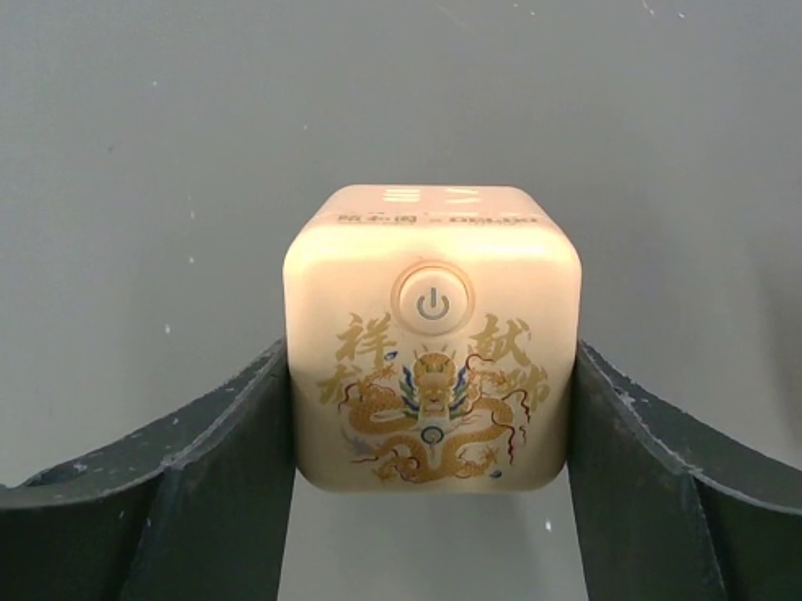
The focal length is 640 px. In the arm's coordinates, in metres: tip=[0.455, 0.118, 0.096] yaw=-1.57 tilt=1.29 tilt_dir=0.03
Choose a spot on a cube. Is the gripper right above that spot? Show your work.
Cube: pixel (432, 335)
Where the gripper would land: (436, 353)
Error right in the picture ≈ 0.002 m
Error up in the picture ≈ -0.005 m (measured in the arm's xy plane; from this camera angle, the point appears above the landing spot)
Picture right, in the arm's axes = (cos(yaw), sin(yaw)) = (cos(-1.57), sin(-1.57)) = (0.001, -1.000)
Picture up, in the arm's axes = (-sin(yaw), cos(yaw)) = (1.000, 0.001)
Move = error right * picture right + error up * picture up = 0.002 * (0.001, -1.000) + (-0.005) * (1.000, 0.001) = (-0.005, -0.002) m
Goal = tip + move = (0.455, 0.118) + (-0.005, -0.002) = (0.450, 0.116) m
Distance to move = sqrt((-0.005)^2 + (-0.002)^2) = 0.005 m
Lined up (within 0.02 m)? 0.005 < 0.02, so yes
